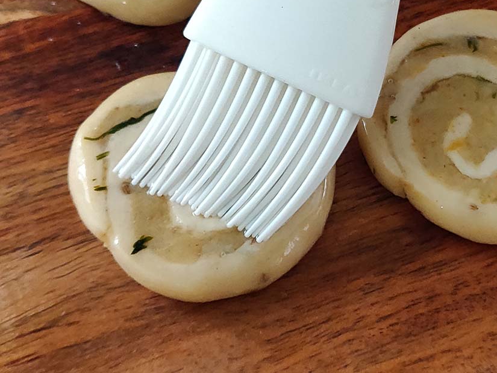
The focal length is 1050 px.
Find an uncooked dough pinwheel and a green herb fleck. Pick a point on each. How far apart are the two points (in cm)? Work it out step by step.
Uncooked dough pinwheel: at (173, 225), depth ≈ 18.2 cm
Green herb fleck: at (121, 126), depth ≈ 19.0 cm
Offset across the image ≈ 2.0 cm
Depth offset = 19.0 − 18.2 = 0.8 cm
Distance = √(offset across the image² + depth offset²) = √(2.0² + 0.8²) = 2.2 cm
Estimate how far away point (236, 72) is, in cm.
15.8
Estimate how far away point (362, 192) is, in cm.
19.4
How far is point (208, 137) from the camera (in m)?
0.164
